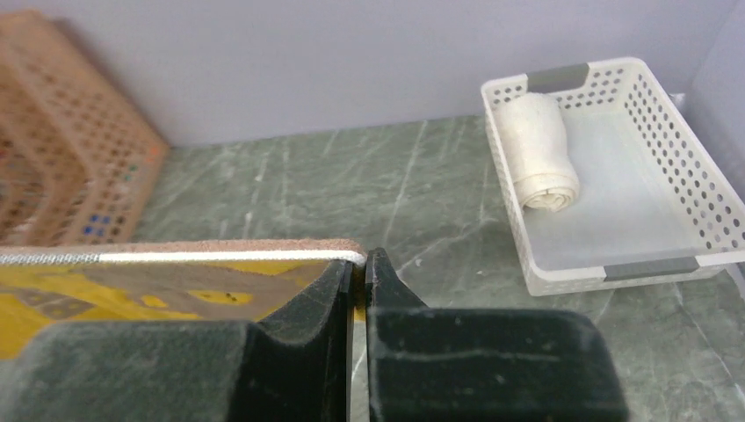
Prompt: If the robot shifts sideways to the camera's right, does it go away from or toward the cream-white towel at (531, 127)?
Response: toward

Prompt: To slide the cream-white towel at (531, 127) away from the centre of the photo, which side of it should I push, right or left?
Response: left

